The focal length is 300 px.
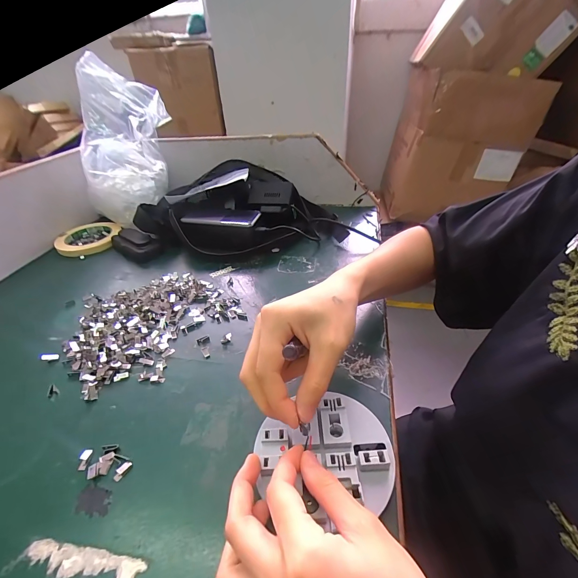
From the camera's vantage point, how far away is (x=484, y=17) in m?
1.013

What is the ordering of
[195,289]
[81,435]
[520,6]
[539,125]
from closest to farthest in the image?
[81,435] → [195,289] → [520,6] → [539,125]

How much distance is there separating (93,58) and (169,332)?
0.458 m

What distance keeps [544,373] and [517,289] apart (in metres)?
0.111

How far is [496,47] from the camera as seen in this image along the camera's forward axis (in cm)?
103.7

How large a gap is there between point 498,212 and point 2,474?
483 millimetres

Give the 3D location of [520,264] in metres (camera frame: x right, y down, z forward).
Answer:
(0.201, -0.021, 0.261)

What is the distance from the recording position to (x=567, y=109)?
1123 mm

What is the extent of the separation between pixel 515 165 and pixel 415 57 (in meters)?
0.592

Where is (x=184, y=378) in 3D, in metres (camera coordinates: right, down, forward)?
(-0.106, 0.091, 0.305)

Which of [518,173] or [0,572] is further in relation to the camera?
[518,173]

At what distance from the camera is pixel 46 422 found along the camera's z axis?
0.276 metres

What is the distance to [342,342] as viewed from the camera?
0.216m

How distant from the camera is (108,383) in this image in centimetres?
30.5

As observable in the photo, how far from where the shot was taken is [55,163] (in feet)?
1.742

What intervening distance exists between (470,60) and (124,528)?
4.905 feet

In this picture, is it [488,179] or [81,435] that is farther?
[488,179]

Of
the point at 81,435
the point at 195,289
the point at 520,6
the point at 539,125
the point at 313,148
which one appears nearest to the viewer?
the point at 81,435

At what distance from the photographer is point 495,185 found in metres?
1.270

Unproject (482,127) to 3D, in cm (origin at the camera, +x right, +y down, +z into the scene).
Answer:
(72.6, -60.4, 112.4)

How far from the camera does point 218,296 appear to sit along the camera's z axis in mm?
406

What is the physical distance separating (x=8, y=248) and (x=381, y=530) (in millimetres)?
656

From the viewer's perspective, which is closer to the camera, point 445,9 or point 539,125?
point 539,125
